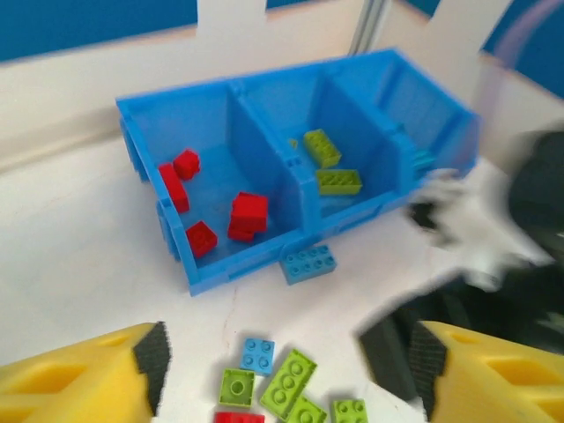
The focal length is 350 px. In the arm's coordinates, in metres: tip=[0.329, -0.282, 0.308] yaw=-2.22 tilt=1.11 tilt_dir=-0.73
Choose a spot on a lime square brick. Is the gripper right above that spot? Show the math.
Lime square brick: at (238, 382)
Going straight down, the gripper lands: below the image
Error right in the image ~ -0.004 m
Error up in the image ~ 0.043 m
Image right, in the arm's axes = (cos(yaw), sin(yaw)) = (cos(-2.22), sin(-2.22)) = (-0.605, -0.797)
Image up, in the arm's axes = (-sin(yaw), cos(yaw)) = (0.797, -0.605)
Move = error right * image right + error up * image up = -0.004 * (-0.605, -0.797) + 0.043 * (0.797, -0.605) = (0.037, -0.023) m
New position = tip + move = (0.329, -0.282) + (0.037, -0.023) = (0.366, -0.305) m
Distance to move = sqrt(0.037**2 + (-0.023)**2) = 0.044 m
Lined up (within 0.02 m)? 0.044 >= 0.02, so no
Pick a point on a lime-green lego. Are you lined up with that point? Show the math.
Lime-green lego: at (285, 389)
Going straight down, the gripper lands: below the image
Error right in the image ~ 0.043 m
Error up in the image ~ 0.040 m
Image right, in the arm's axes = (cos(yaw), sin(yaw)) = (cos(-2.22), sin(-2.22)) = (-0.605, -0.797)
Image up, in the arm's axes = (-sin(yaw), cos(yaw)) = (0.797, -0.605)
Move = error right * image right + error up * image up = 0.043 * (-0.605, -0.797) + 0.040 * (0.797, -0.605) = (0.006, -0.058) m
New position = tip + move = (0.329, -0.282) + (0.006, -0.058) = (0.335, -0.340) m
Distance to move = sqrt(0.006**2 + (-0.058)**2) = 0.058 m
Lined up (within 0.02 m)? 0.058 >= 0.02, so no
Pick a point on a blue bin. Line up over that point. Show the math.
Blue bin: at (365, 101)
Going straight down, the gripper lands: below the image
Error right in the image ~ 0.141 m
Error up in the image ~ 0.387 m
Image right, in the arm's axes = (cos(yaw), sin(yaw)) = (cos(-2.22), sin(-2.22)) = (-0.605, -0.797)
Image up, in the arm's axes = (-sin(yaw), cos(yaw)) = (0.797, -0.605)
Move = error right * image right + error up * image up = 0.141 * (-0.605, -0.797) + 0.387 * (0.797, -0.605) = (0.223, -0.347) m
New position = tip + move = (0.329, -0.282) + (0.223, -0.347) = (0.552, -0.629) m
Distance to move = sqrt(0.223**2 + (-0.347)**2) = 0.412 m
Lined up already (within 0.02 m)? 0.412 >= 0.02, so no
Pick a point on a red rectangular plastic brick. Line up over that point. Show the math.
Red rectangular plastic brick: at (173, 182)
Going straight down, the gripper lands: below the image
Error right in the image ~ -0.108 m
Error up in the image ~ 0.272 m
Image right, in the arm's axes = (cos(yaw), sin(yaw)) = (cos(-2.22), sin(-2.22)) = (-0.605, -0.797)
Image up, in the arm's axes = (-sin(yaw), cos(yaw)) = (0.797, -0.605)
Move = error right * image right + error up * image up = -0.108 * (-0.605, -0.797) + 0.272 * (0.797, -0.605) = (0.282, -0.078) m
New position = tip + move = (0.329, -0.282) + (0.282, -0.078) = (0.611, -0.360) m
Distance to move = sqrt(0.282**2 + (-0.078)**2) = 0.293 m
Lined up already (within 0.02 m)? 0.293 >= 0.02, so no
